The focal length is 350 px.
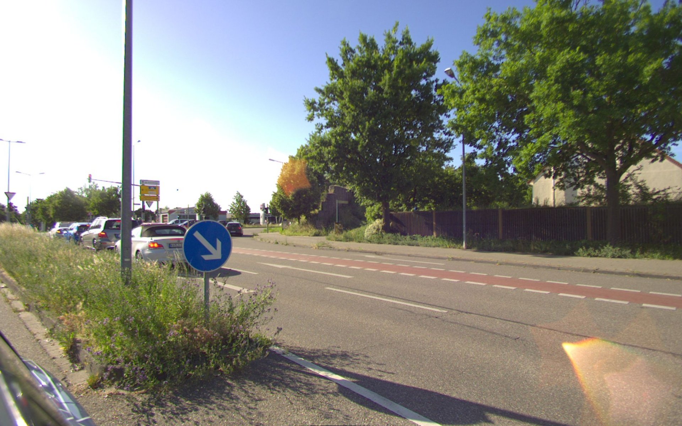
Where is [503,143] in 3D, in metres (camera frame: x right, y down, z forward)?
(8.10, -3.20, 17.13)

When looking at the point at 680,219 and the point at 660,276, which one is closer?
the point at 660,276

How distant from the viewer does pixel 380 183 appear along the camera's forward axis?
22183mm

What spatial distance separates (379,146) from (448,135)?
16.7ft

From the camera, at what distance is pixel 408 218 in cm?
2344

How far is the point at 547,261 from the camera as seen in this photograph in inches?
513

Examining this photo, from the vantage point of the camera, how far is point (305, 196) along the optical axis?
3778 cm

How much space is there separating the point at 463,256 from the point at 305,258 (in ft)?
21.8

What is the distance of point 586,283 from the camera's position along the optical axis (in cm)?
886

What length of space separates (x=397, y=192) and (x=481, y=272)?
1098 centimetres

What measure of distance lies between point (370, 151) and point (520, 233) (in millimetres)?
9155

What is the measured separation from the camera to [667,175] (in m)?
29.5

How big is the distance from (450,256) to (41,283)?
13241 mm

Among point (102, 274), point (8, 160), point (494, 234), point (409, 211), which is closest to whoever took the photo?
point (102, 274)

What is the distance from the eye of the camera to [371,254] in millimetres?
17678

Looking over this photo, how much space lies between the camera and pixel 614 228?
587 inches

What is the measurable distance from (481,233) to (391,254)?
639cm

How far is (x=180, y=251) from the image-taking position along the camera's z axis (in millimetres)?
10651

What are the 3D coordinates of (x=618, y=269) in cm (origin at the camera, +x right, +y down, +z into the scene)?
(862, 172, 1081)

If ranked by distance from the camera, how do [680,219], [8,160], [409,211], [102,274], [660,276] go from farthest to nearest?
[8,160], [409,211], [680,219], [660,276], [102,274]

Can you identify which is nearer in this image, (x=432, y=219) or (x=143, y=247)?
(x=143, y=247)

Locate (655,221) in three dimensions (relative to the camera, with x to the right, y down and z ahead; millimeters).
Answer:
(13464, 385, 14937)
